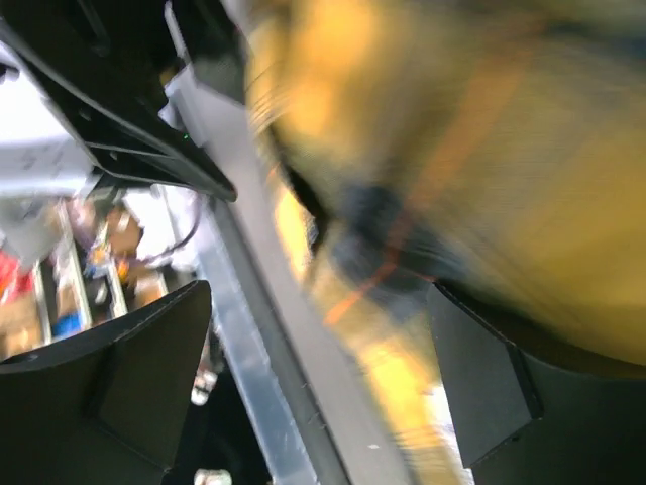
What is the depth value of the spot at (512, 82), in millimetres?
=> 98 millimetres
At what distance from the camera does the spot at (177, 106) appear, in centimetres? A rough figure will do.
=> 62 centimetres
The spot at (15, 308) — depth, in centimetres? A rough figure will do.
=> 338 centimetres
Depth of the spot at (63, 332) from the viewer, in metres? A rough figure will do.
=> 3.38 metres
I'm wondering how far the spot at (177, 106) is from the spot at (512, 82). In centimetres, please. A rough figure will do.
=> 62 centimetres
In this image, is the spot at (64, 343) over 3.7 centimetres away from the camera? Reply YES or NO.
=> YES
